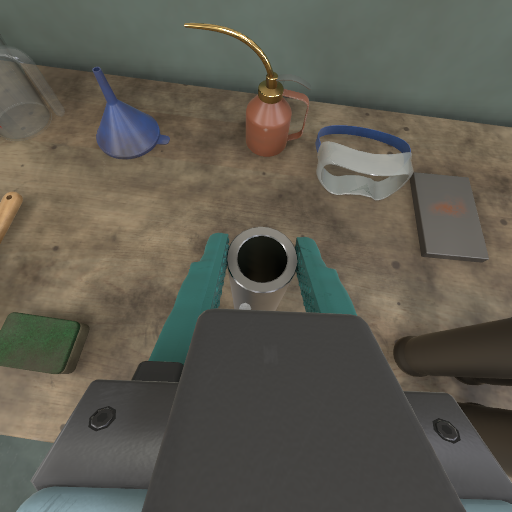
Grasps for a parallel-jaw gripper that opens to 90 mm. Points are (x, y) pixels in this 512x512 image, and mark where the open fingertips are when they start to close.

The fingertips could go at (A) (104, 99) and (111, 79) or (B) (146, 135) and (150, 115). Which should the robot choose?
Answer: A

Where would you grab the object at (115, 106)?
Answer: [[95, 93], [118, 87]]

